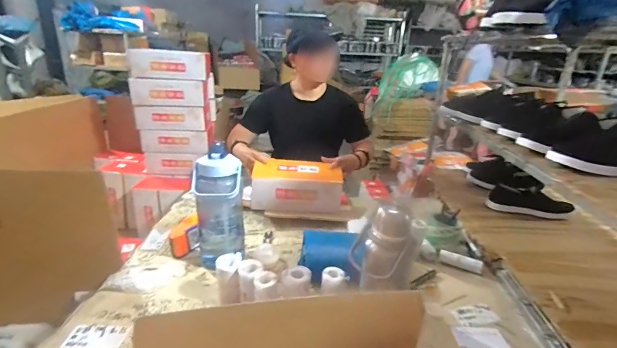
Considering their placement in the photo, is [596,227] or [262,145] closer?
[596,227]

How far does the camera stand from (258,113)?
1.413m

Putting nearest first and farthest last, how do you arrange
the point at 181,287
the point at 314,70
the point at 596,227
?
the point at 181,287 < the point at 596,227 < the point at 314,70

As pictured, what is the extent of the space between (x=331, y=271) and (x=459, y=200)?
0.783 meters

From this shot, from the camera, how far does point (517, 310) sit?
72.2 centimetres

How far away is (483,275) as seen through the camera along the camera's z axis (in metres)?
0.854

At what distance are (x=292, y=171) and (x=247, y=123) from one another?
0.429 meters

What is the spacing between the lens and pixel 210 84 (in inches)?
63.15

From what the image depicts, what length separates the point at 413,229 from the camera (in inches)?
32.61

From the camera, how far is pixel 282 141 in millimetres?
1479

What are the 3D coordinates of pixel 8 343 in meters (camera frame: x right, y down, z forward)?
(-0.785, 0.443, 0.859)

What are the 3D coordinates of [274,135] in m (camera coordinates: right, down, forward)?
(-0.151, -0.171, 1.466)

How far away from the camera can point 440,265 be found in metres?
0.870

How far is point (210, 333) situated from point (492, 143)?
886 millimetres

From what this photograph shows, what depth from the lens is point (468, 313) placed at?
0.699 metres

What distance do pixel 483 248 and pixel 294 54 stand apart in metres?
0.990

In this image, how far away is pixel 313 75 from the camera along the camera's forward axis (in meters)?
1.390

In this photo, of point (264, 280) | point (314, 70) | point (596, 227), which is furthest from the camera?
point (314, 70)

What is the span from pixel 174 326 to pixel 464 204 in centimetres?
114.5

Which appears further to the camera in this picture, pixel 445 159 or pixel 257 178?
pixel 445 159

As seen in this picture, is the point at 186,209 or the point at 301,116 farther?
the point at 301,116

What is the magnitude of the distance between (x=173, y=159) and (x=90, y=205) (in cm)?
48.8

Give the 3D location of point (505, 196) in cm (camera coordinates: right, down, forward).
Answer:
(71.6, 8.3, 119.3)
